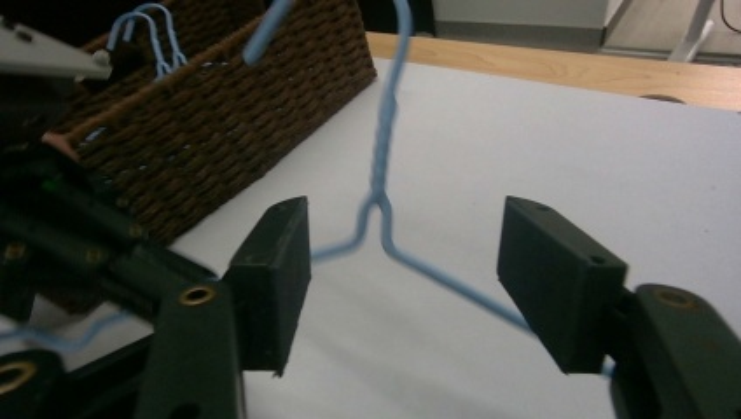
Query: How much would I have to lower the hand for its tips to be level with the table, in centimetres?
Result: 13.3 centimeters.
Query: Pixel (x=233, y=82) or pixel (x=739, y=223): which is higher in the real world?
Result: Pixel (x=233, y=82).
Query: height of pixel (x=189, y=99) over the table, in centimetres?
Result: 9.7 centimeters.
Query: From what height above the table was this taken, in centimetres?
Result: 22.0 centimeters.
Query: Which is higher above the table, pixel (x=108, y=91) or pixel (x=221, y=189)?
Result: Pixel (x=108, y=91).
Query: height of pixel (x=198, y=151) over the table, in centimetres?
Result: 5.8 centimeters.
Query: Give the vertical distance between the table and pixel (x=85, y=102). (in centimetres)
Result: 5.8 centimeters.
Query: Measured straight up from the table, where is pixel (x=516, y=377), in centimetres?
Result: 0.0 centimeters.
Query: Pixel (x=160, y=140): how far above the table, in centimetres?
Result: 8.3 centimeters.
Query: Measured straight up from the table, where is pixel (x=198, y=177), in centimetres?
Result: 3.9 centimeters.
